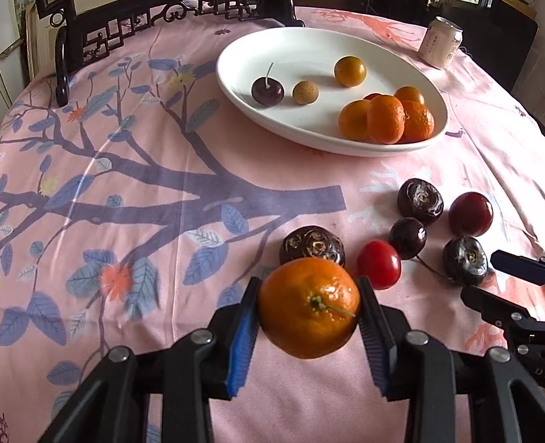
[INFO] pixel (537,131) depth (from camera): 31 centimeters
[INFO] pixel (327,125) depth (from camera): 25 centimeters
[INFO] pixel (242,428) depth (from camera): 13 centimeters
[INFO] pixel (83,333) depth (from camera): 15 centimeters
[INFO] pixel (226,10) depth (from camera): 36 centimeters
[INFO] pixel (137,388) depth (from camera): 7 centimeters
